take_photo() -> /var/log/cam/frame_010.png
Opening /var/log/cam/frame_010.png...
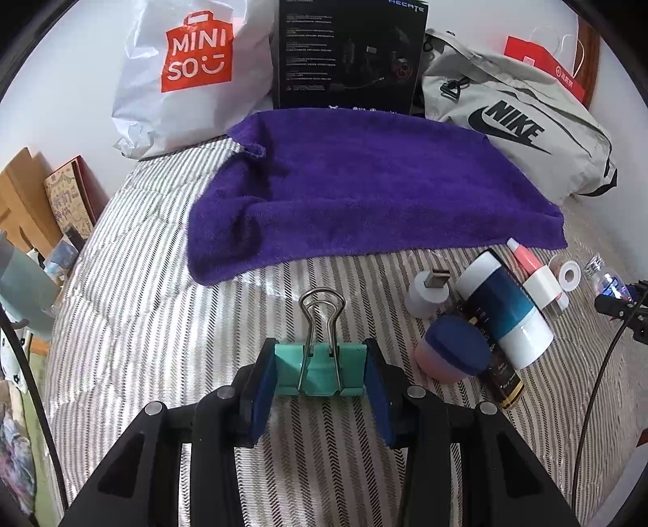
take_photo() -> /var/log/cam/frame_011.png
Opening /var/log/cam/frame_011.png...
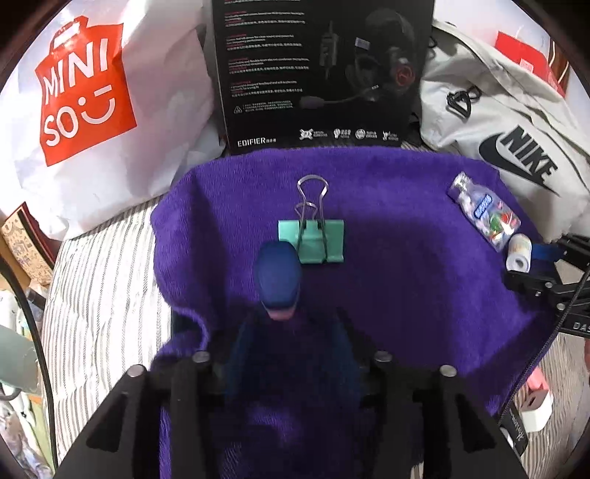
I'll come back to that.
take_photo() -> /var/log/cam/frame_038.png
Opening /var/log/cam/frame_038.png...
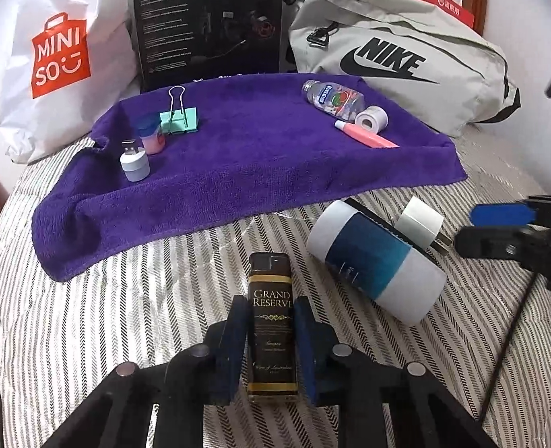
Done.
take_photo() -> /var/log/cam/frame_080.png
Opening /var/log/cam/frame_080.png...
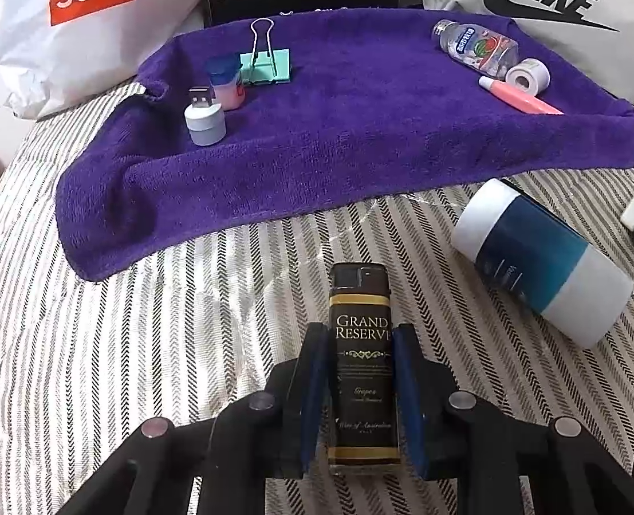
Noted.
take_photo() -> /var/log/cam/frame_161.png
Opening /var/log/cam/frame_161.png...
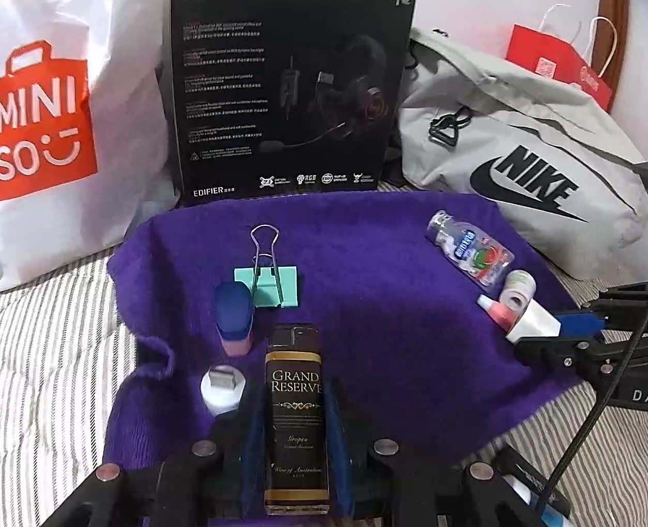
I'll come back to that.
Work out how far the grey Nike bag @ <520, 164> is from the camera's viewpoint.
approximately 27.8 cm
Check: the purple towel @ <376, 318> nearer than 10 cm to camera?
no
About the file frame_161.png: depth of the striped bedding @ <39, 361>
approximately 14.9 cm
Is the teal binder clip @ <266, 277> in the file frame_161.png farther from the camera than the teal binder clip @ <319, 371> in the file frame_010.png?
yes
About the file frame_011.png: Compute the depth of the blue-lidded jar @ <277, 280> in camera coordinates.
approximately 10.4 cm
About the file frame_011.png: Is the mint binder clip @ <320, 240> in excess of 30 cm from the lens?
no
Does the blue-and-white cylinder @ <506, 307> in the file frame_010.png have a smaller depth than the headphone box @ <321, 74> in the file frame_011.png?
yes
